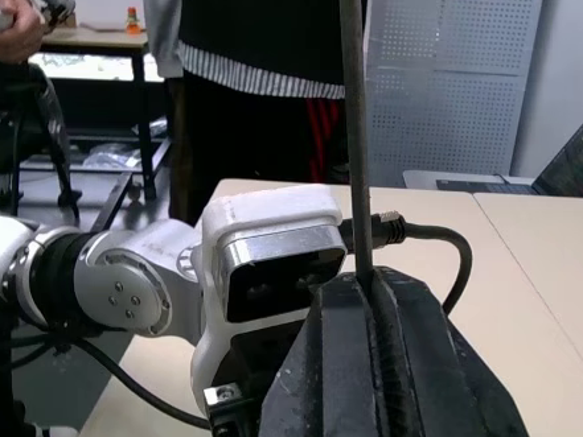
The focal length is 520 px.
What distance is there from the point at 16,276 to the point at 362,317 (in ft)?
0.95

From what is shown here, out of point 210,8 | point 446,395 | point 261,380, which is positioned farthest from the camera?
point 210,8

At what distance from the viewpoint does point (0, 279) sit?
12.41 inches

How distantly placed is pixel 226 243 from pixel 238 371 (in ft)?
0.18

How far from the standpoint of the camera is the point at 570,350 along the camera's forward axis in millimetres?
434

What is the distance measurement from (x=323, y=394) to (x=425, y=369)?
1.4 cm

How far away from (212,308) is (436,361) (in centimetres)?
13.5

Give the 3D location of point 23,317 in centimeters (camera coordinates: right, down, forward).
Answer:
(-16.3, 6.0, 31.9)

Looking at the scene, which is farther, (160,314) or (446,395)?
(160,314)

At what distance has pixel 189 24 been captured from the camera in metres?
0.94

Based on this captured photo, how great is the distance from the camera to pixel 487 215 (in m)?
0.69

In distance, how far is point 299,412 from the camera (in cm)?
6.4

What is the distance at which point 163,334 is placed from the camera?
0.28 metres

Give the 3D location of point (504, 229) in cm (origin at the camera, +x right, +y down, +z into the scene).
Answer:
(27.0, 1.4, 64.9)

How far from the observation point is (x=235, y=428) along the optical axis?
7.05 inches

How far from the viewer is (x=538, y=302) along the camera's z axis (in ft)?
1.63

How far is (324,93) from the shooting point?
3.011 ft

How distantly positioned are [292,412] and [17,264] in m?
0.29

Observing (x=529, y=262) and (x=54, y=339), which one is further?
(x=529, y=262)

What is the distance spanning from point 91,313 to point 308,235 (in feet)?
0.57

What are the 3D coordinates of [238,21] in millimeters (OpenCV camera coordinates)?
(-89, -334, 899)

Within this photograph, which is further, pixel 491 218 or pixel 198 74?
pixel 198 74

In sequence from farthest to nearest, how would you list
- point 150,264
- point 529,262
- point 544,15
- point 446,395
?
point 544,15, point 529,262, point 150,264, point 446,395
